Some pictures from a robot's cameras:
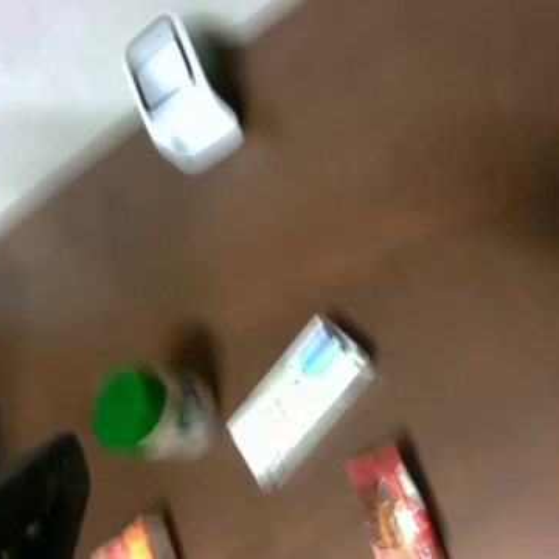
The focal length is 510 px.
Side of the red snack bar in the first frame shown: right.
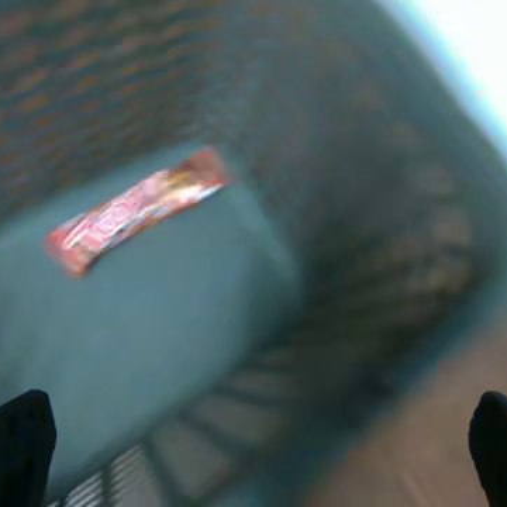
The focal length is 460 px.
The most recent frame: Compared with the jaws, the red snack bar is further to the left in the image.
